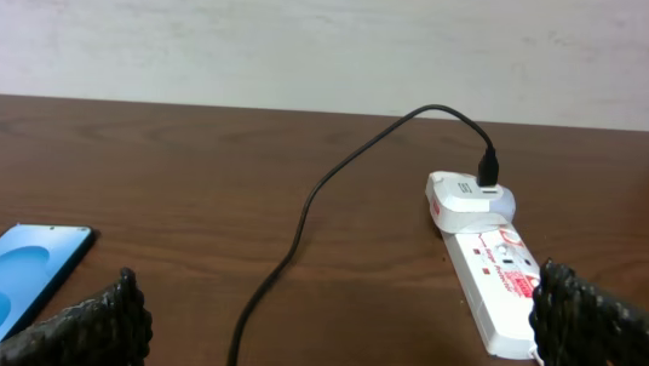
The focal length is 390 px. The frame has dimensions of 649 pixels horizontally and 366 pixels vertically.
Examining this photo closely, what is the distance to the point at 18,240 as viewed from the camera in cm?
33.9

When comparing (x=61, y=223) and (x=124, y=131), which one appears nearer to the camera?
(x=61, y=223)

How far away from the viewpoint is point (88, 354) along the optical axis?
7.7cm

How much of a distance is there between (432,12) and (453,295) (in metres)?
0.397

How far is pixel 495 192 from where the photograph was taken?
342 millimetres

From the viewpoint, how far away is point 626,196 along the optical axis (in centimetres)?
45.4

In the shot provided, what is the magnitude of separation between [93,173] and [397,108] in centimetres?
42.8

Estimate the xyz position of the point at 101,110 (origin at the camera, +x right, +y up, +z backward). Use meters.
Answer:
(-0.336, 0.109, -0.591)

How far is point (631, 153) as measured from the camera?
1.817ft

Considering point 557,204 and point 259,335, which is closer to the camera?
point 259,335

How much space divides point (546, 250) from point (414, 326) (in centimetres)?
16.9

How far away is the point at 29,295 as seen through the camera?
0.293 m

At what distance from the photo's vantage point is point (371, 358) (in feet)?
0.891

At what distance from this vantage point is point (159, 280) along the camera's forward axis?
1.057 ft

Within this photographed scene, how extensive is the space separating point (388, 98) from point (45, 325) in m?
0.578

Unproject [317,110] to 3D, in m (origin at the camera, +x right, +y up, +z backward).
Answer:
(-0.010, 0.115, -0.622)

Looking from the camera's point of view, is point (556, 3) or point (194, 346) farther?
point (556, 3)

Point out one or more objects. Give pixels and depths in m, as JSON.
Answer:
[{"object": "socket", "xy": [487, 261], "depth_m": 0.320}]
